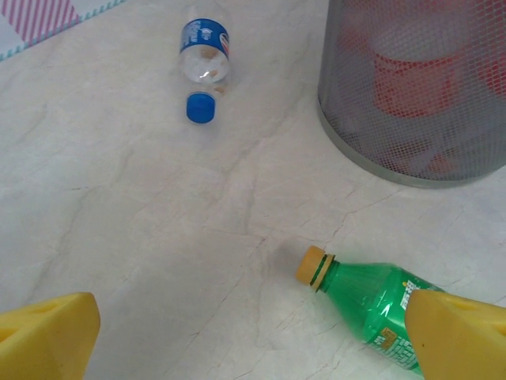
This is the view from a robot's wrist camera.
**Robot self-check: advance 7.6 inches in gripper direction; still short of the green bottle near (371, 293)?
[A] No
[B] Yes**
A

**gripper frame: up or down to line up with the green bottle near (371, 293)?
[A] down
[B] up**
A

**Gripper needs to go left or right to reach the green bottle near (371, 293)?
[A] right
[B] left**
A

